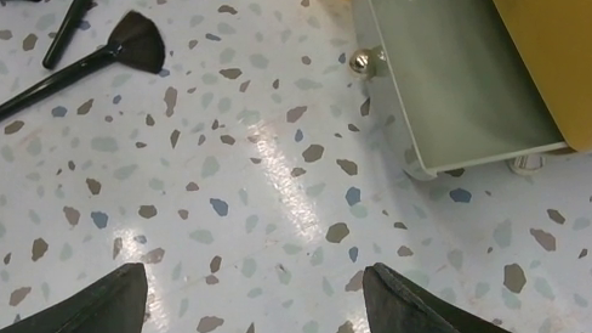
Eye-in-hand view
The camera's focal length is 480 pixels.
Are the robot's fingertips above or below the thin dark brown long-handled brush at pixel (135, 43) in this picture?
Below.
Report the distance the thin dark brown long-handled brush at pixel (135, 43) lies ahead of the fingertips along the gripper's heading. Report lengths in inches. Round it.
13
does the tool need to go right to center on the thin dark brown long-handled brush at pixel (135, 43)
Nope.
